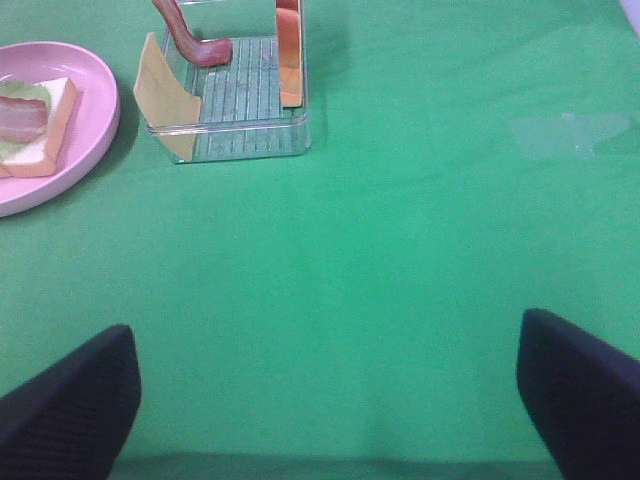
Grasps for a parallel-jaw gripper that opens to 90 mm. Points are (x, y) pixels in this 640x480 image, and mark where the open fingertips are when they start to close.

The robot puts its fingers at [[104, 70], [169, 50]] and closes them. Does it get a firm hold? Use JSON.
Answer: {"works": false, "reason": "off_balance"}

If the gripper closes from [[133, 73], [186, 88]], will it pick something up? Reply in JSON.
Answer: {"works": true}

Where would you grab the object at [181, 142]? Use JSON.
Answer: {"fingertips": [[137, 112], [243, 99]]}

